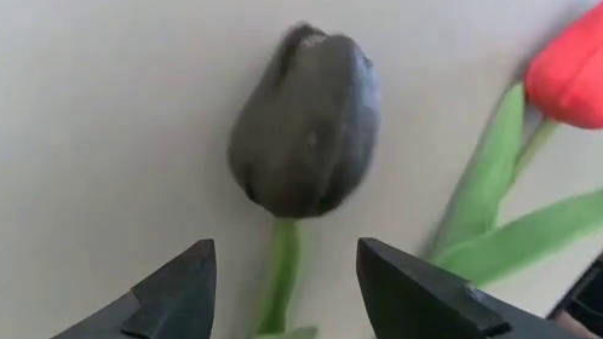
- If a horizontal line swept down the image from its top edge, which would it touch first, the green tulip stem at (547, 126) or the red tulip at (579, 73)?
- The red tulip
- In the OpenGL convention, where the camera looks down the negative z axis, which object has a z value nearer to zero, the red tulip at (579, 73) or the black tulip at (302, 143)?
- The black tulip
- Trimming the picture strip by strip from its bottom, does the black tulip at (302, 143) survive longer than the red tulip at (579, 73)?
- No
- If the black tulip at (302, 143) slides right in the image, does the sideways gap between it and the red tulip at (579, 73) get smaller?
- Yes
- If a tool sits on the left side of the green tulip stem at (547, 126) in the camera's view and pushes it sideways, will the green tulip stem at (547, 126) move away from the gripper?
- Yes
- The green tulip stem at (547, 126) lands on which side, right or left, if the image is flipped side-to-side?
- Left
